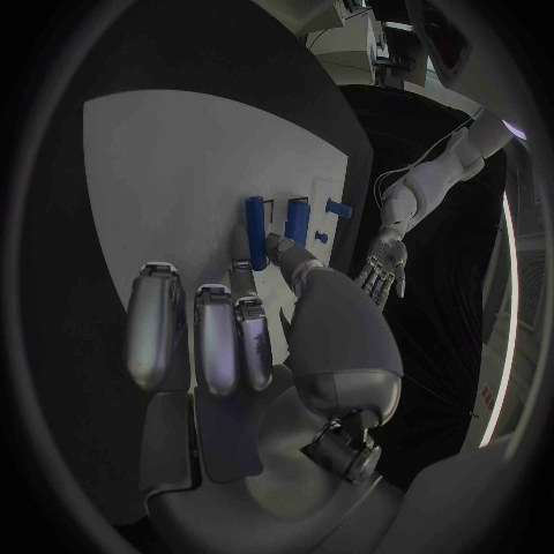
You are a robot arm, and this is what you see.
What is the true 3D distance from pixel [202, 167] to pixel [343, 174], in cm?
32.6
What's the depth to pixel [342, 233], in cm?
44.1
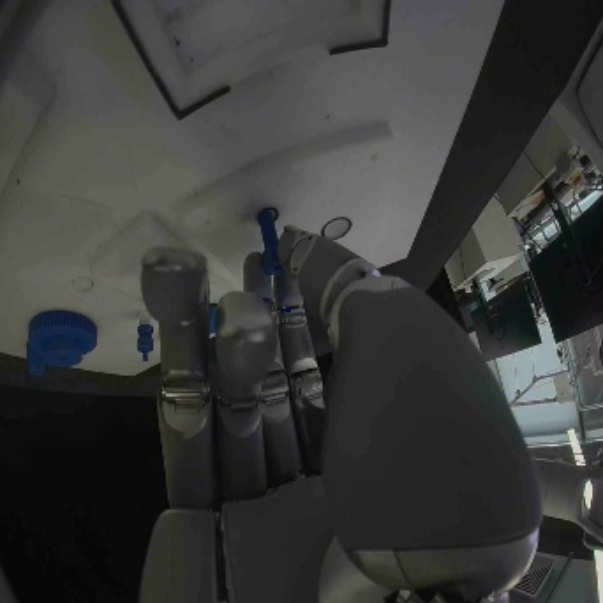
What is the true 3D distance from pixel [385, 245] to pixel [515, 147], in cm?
13.9
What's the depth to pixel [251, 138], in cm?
9.7
